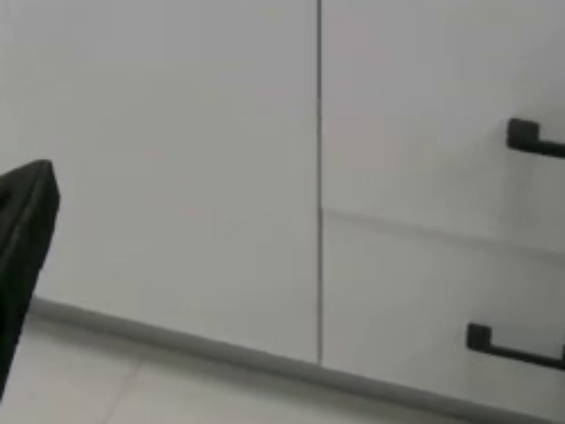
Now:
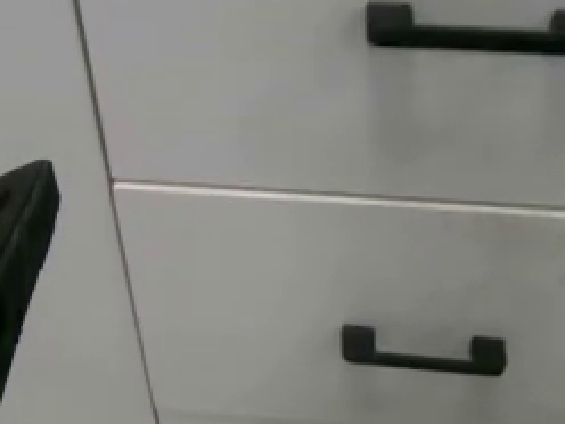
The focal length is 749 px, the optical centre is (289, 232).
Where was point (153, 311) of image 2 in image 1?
[337, 96]
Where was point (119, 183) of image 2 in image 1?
out of view
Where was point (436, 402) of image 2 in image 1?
out of view
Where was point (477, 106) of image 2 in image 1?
out of view
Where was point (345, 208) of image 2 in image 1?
out of view
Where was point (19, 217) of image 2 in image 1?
on the gripper
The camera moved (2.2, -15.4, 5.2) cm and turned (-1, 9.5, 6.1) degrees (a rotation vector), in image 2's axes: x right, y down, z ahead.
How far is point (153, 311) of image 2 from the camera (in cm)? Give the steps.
In image 1: (337, 96)
Lens distortion: small
Corrected for the turn = (337, 96) rotated by (1, -9.5, -6.1) degrees = (197, 84)
Parallax in y = 84 - 311 = -227 px
Pixels from centre = 84 - 232 = -148 px
Depth = (focal length · move down - pixels from centre · move ahead) / parallax = (749 · (-15.4) - (-148) · 5.2) / (-227) = (-11534.6 - (-769.6)) / (-227) = -10765 / (-227) = 47.4 cm
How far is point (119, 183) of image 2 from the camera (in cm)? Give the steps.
In image 1: out of view, so can't triangulate
Depth ≈ 41.2 cm
